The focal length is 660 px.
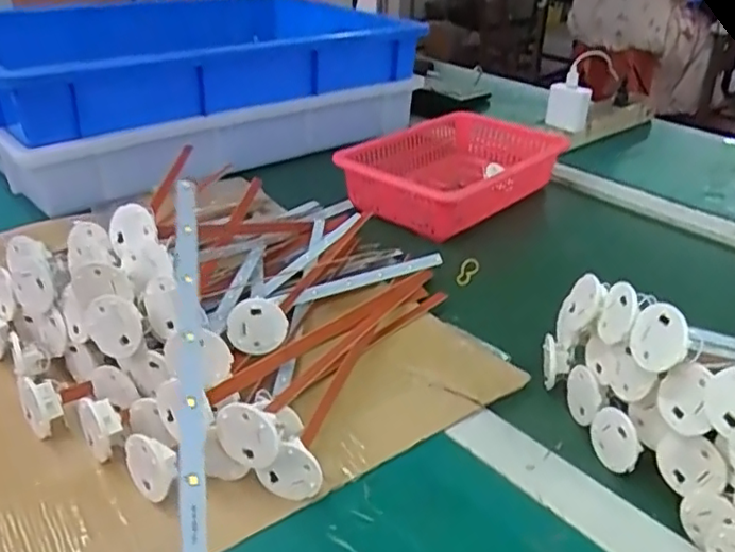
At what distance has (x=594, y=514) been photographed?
1.215ft

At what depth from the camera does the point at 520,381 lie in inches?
18.27

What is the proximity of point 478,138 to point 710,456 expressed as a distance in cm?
60.3

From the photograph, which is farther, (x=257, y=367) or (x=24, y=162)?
(x=24, y=162)

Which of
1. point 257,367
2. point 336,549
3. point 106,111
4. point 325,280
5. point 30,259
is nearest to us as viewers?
point 336,549

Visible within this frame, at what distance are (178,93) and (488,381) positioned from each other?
530 millimetres

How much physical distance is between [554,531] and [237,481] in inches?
7.13

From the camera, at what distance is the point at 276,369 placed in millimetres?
437

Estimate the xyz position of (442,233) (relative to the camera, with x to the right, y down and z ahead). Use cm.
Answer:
(7.8, -4.5, 68.9)

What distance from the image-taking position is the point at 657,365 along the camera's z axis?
1.230ft

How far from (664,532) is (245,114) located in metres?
0.612

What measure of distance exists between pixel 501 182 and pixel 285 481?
45.4 cm

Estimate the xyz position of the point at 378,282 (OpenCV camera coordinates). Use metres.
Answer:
(0.010, 0.006, 0.565)

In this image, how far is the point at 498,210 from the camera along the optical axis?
744mm

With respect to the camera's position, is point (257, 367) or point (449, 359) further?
point (449, 359)

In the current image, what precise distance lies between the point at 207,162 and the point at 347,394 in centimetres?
42.2

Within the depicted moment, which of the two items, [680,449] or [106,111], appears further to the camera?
[106,111]

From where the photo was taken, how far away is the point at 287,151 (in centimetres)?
86.3

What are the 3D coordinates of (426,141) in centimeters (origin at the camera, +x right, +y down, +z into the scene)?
(7.5, -17.0, 83.2)

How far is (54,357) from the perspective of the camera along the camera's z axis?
456 millimetres

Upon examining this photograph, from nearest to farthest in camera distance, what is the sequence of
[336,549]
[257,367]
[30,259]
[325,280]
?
1. [336,549]
2. [257,367]
3. [30,259]
4. [325,280]

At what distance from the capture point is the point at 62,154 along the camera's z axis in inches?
25.53

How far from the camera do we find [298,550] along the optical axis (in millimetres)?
350
